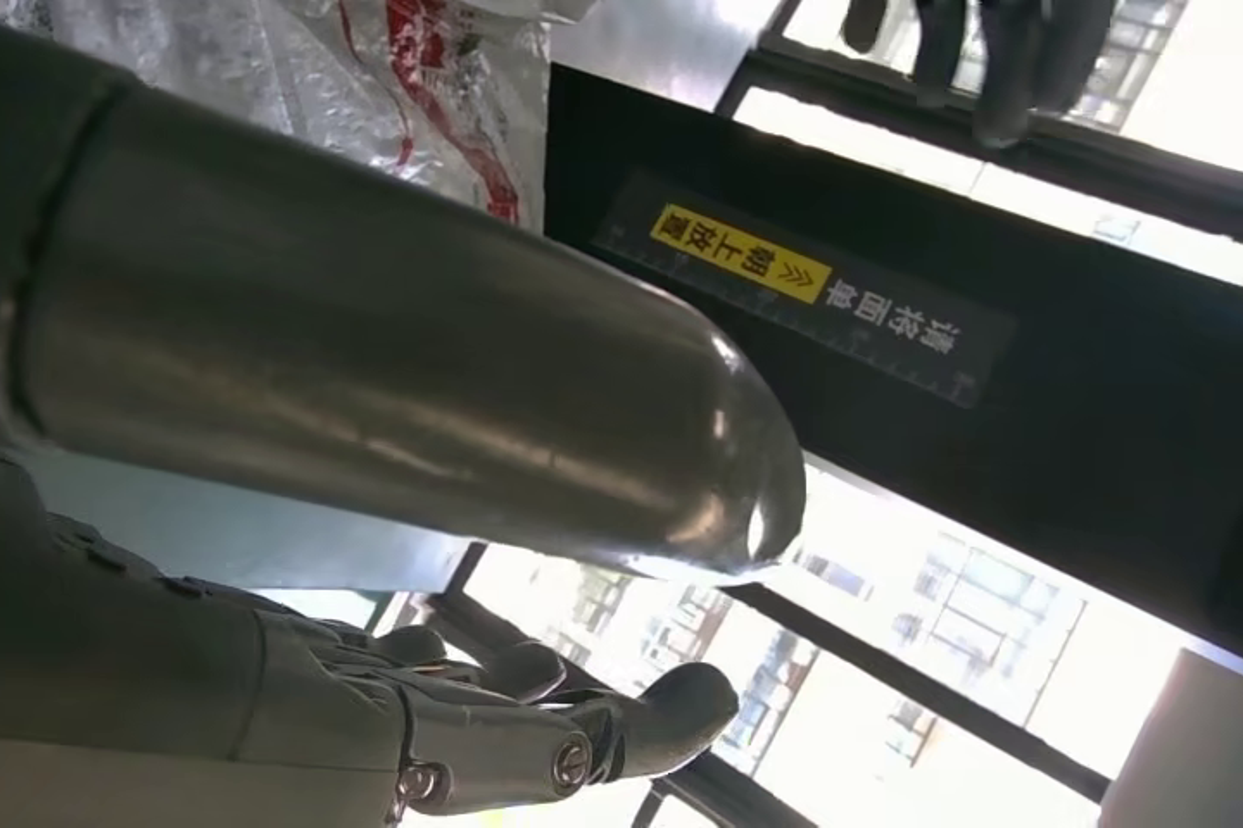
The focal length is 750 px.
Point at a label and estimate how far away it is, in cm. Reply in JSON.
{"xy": [696, 233], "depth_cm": 38.0}
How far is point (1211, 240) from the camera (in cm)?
243.7
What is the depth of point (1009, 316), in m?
0.330
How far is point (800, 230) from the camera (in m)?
0.365
